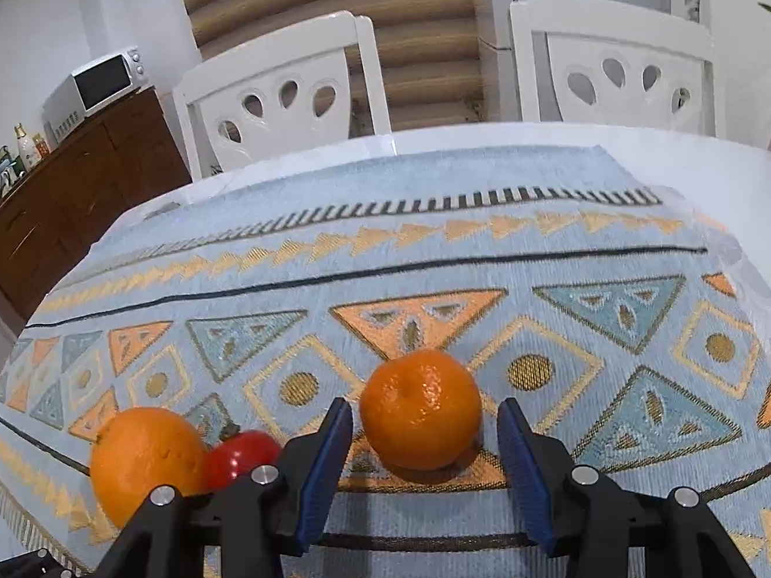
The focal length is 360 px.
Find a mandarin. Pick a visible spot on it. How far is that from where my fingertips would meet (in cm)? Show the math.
Where the fingertips would meet: at (425, 416), depth ≈ 12.9 cm
Mandarin: at (420, 409), depth ≈ 11.0 cm
Ahead = object depth − fingertip depth = 11.0 − 12.9 = -1.9 cm
Right of the fingertips ≈ -0.1 cm
Down from the fingertips ≈ -0.8 cm
Total distance = √(ahead² + right² + down²) = √((-1.9)² + (-0.1)² + (-0.8)²) = 2.1 cm
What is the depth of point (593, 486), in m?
0.070
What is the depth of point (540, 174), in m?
0.259
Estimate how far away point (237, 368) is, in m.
0.167
